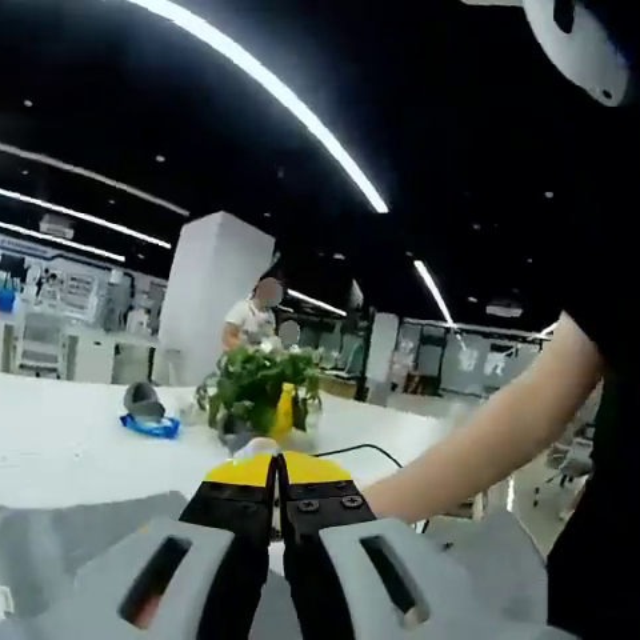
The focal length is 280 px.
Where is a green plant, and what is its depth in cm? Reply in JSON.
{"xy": [246, 386], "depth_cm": 78.0}
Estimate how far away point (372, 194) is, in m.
2.369
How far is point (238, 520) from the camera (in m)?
0.062
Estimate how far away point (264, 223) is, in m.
3.892
